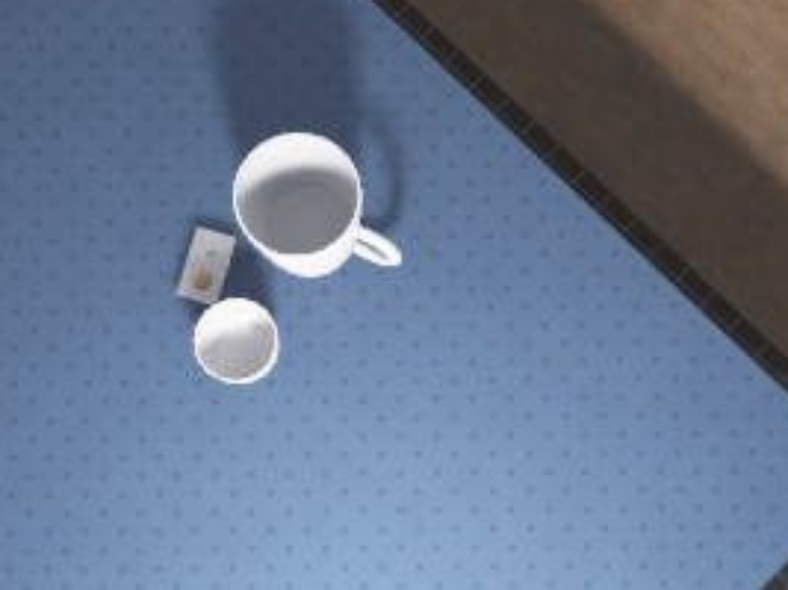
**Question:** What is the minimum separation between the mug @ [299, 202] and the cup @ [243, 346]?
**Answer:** 36 mm.

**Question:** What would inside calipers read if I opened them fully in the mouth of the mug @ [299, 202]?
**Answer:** 92 mm.

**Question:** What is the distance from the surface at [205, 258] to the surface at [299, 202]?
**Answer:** 93 mm.

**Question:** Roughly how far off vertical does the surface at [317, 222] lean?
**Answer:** 90°.

